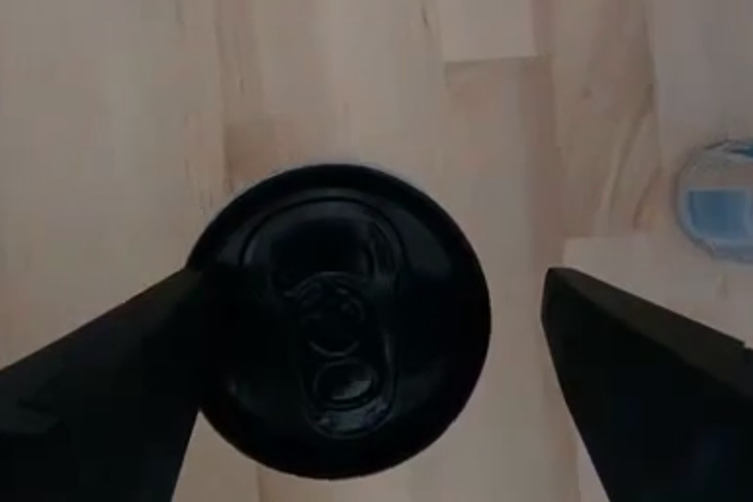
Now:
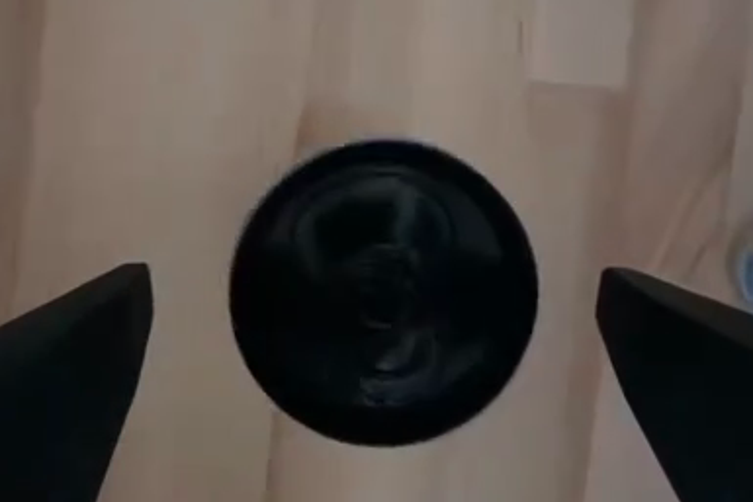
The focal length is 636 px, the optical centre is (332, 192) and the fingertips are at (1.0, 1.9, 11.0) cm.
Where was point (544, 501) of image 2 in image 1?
[537, 489]
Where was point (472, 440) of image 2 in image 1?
[454, 443]
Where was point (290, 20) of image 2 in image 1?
[194, 45]
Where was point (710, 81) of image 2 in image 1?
[620, 29]
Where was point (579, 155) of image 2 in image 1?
[507, 127]
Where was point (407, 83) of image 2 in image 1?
[323, 85]
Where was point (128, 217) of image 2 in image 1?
[71, 273]
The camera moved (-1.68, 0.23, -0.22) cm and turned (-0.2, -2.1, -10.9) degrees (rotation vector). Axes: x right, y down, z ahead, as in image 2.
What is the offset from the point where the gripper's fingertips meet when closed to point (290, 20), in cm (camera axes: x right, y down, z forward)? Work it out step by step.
Match in image 1: (194, 45)
Lens distortion: small
Without the rotation = (194, 45) rotated by (0.2, 2.1, 10.9) degrees = (248, 22)
Shift in x = 248 - 290 = -42 px
Pixels from centre = 248 - 332 = -84 px
Depth = (focal length · move right - pixels from centre · move ahead) / shift = (636 · (-1.68) - (-84) · (-0.22)) / (-42) = (-1068.48 - 18.48) / (-42) = -1086.96 / (-42) = 25.9 cm
Right of the camera = (x - centre x) · depth / focal length = (290 - 332) · 25.9 / 636 = -1.7 cm
Down from the camera = (y - centre y) · depth / focal length = (20 - 192) · 25.9 / 636 = -7.0 cm
From the fingertips = (right, down, depth) - fingertips = (-1.7, -7.0, 25.9) - (1.0, 1.9, 11.0) = (-2.7, -8.9, 14.9) cm
Between the fingers? no
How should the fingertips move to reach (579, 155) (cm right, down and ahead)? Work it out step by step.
Match in image 1: (507, 127)
Lens distortion: small
Without the rotation = (507, 127) rotated by (0.2, 2.1, 10.9) degrees = (542, 161)
Shift in x = 542 - 579 = -37 px
Pixels from centre = 542 - 332 = 210 px
Depth = (focal length · move right - pixels from centre · move ahead) / shift = (636 · (-1.68) - 210 · (-0.22)) / (-37) = (-1068.48 - (-46.2)) / (-37) = -1022.28 / (-37) = 27.6 cm
Right of the camera = (x - centre x) · depth / focal length = (579 - 332) · 27.6 / 636 = 10.7 cm
Down from the camera = (y - centre y) · depth / focal length = (155 - 192) · 27.6 / 636 = -1.6 cm
From the fingertips = (right, down, depth) - fingertips = (10.7, -1.6, 27.6) - (1.0, 1.9, 11.0) = (9.7, -3.5, 16.6) cm
Between the fingers? no
